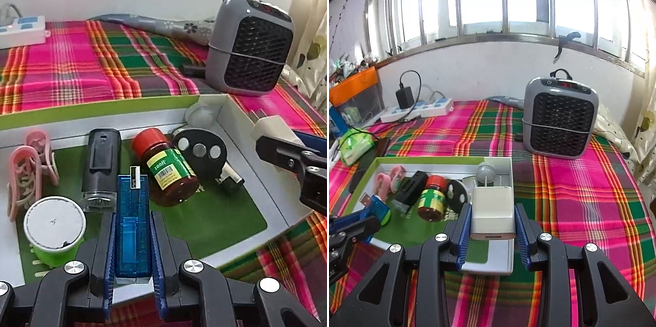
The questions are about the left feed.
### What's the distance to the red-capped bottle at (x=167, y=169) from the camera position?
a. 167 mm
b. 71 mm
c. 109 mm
a

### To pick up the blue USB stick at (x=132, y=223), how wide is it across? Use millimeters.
16 mm

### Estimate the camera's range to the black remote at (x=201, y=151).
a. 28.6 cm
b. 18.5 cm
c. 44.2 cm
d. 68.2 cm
b

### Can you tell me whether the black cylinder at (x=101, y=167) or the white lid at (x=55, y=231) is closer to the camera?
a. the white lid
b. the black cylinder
a

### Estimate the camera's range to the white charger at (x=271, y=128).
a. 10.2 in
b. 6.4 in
b

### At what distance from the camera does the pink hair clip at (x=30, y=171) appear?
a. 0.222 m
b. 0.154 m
b

